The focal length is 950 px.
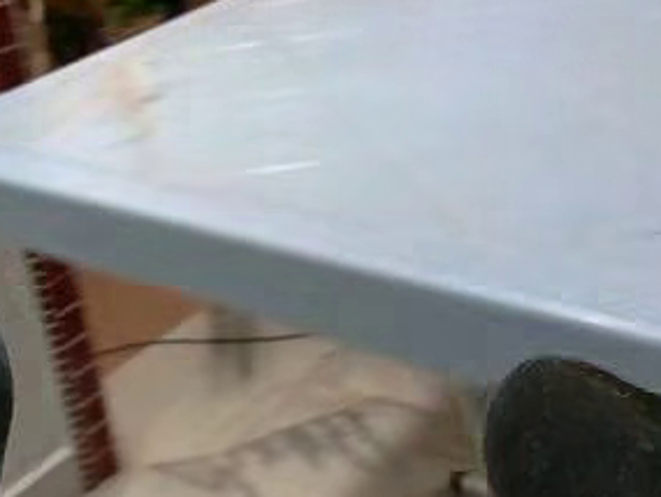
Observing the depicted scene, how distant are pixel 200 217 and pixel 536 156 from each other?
0.15 m

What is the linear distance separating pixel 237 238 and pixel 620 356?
0.547ft

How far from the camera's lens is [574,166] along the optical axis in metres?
0.43

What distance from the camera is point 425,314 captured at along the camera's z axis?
1.234 ft

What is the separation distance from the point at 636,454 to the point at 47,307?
1184 mm

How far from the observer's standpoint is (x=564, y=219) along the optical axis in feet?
1.29

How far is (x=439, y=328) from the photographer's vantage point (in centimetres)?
37.6

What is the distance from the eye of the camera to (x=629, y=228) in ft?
1.25

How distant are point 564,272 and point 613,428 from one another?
27.6 cm

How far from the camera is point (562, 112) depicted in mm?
493

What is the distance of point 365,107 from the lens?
529mm

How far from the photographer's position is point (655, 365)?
325 mm

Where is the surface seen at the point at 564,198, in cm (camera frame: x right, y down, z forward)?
(9.4, -2.0, 40.8)

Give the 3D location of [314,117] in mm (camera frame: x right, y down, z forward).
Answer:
(-10, -70, 523)

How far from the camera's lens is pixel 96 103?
1.963 feet

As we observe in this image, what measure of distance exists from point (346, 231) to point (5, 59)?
798 millimetres

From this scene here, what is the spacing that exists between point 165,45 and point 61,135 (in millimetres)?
190

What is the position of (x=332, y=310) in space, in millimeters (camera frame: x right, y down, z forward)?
(0, 26, 404)
